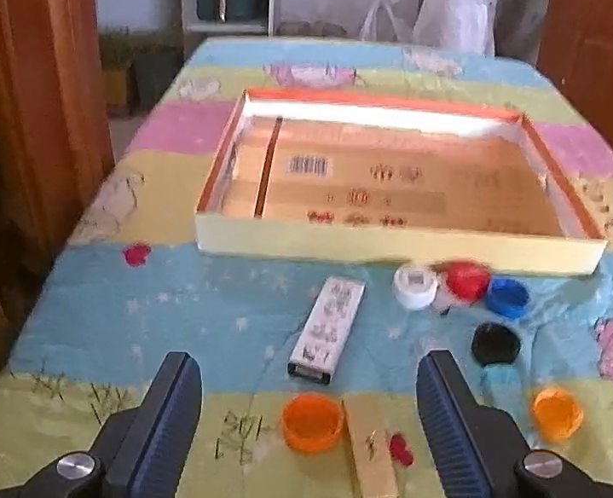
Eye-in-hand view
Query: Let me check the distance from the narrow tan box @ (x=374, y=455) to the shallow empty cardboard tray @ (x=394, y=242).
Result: 6.2 inches
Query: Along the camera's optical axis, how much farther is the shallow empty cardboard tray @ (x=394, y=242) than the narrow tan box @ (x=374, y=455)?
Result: 4.6 inches
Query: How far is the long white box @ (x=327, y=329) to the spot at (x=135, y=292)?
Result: 5.0 inches
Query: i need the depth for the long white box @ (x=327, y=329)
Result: 11.9 inches
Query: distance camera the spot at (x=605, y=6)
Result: 34.0 inches
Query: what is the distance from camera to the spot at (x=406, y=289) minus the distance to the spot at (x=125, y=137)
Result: -58.8 inches
